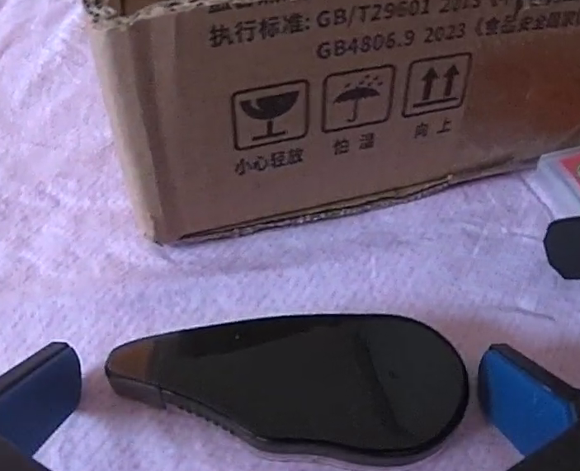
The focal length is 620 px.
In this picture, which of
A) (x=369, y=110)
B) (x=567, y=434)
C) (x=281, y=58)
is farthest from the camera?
(x=369, y=110)

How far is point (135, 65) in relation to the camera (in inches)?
5.20

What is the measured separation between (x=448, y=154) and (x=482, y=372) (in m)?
0.076

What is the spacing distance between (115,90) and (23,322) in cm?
7.4

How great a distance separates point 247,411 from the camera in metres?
0.137

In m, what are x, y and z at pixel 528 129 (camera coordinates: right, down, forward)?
(0.079, -0.034, 0.191)

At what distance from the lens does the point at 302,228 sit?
188 mm

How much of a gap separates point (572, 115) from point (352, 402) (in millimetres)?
127

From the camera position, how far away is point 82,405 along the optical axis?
0.148 m

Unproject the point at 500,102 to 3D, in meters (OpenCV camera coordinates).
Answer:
(0.065, -0.040, 0.178)

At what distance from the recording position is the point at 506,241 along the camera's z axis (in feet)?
0.609

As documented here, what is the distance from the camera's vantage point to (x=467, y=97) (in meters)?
0.172

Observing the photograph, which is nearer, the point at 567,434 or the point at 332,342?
the point at 567,434

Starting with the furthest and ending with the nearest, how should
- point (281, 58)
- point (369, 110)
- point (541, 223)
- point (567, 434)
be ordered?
point (541, 223)
point (369, 110)
point (281, 58)
point (567, 434)

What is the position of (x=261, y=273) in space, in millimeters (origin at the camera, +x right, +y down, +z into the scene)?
(-8, 11, 177)

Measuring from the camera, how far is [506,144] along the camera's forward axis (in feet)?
0.634

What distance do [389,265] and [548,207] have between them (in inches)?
2.51

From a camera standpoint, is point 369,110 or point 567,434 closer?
point 567,434

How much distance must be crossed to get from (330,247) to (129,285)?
6.0 centimetres

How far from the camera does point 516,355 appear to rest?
13.1cm

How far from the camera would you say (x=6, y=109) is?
0.758ft

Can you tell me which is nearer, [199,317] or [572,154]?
[199,317]

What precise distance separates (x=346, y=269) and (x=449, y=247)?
0.033 metres
